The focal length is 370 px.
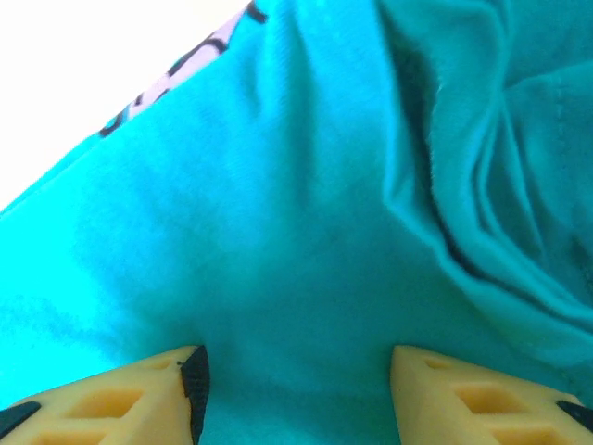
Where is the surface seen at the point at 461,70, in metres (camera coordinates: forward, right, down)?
(0.068, 0.031, -0.029)

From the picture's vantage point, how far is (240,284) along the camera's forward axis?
81 mm

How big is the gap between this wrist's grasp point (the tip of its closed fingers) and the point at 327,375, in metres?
0.009

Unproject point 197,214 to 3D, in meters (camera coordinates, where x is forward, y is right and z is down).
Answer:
(0.076, -0.020, -0.002)

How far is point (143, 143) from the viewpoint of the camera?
0.073 metres

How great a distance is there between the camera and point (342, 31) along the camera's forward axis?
6.7cm

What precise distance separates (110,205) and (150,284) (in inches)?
0.74

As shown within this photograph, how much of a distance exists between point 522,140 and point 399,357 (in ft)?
0.181

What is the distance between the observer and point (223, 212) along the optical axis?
2.98 inches

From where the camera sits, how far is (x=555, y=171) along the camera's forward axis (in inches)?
3.12

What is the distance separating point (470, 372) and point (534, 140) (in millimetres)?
51

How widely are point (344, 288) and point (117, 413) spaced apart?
5.4 centimetres

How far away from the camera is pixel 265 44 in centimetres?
6.8

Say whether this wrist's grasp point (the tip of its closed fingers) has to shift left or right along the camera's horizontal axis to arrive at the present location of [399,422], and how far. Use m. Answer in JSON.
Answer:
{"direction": "right", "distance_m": 0.024}

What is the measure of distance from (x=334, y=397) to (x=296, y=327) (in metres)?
0.021

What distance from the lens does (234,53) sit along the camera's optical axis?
0.069 meters

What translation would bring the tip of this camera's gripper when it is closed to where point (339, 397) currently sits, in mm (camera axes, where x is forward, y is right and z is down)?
(-4, 10, 7)

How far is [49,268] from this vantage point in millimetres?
81

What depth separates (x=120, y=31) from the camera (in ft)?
0.276

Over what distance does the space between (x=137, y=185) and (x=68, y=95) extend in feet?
0.117

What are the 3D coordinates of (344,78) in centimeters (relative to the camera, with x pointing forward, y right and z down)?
(6.9, 0.9, -2.8)
